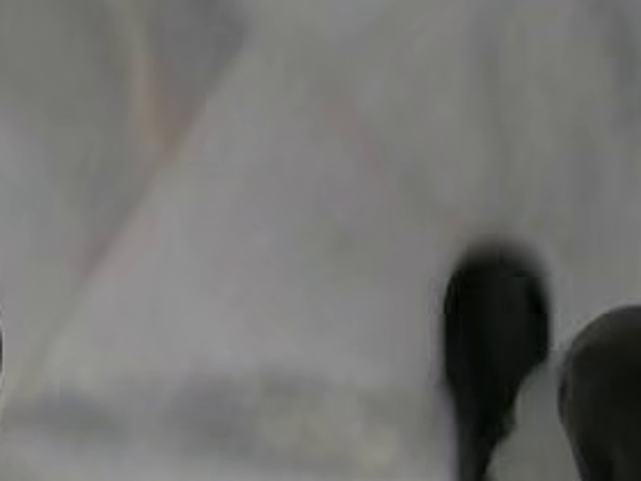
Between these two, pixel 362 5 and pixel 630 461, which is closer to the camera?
pixel 630 461

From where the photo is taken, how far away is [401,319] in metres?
0.63

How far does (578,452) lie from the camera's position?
0.10 meters

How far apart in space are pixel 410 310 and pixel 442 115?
128 mm

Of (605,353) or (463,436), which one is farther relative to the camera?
(463,436)

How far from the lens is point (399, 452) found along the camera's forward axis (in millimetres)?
638

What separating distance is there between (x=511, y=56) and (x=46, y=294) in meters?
0.34

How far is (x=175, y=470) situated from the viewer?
2.097 feet

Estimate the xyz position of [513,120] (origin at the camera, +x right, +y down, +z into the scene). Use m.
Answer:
(0.122, -0.076, 0.619)

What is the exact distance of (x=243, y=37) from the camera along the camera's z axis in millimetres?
613

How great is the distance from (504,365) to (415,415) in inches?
2.68

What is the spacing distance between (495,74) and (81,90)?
0.885 feet

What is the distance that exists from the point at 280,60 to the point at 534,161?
0.578 feet

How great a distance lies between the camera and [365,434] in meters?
0.64

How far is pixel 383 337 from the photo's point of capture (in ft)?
2.07

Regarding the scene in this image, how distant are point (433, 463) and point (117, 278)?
251 mm

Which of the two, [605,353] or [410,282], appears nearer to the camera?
[605,353]

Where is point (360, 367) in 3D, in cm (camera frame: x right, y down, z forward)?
(2.6, 8.7, 63.3)

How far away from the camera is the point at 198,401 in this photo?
63.4 cm

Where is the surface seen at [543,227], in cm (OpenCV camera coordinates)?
(14.3, -0.7, 62.6)

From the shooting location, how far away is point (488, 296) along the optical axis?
62.3 cm
